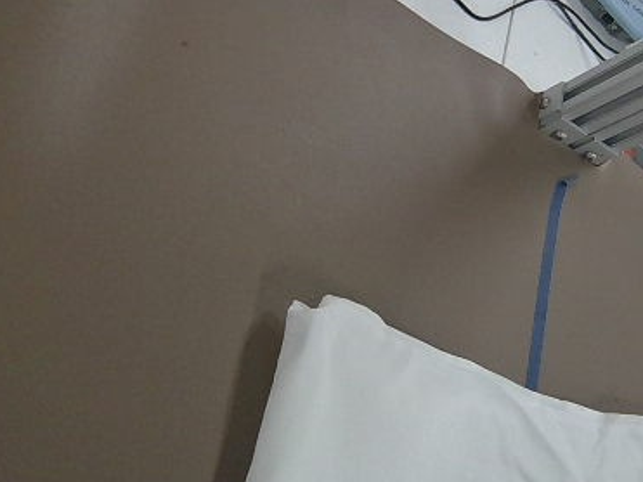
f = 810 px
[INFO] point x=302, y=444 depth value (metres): 0.41
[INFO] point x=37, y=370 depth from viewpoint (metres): 0.36
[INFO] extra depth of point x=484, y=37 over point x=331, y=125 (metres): 0.25
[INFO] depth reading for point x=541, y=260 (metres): 0.54
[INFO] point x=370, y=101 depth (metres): 0.50
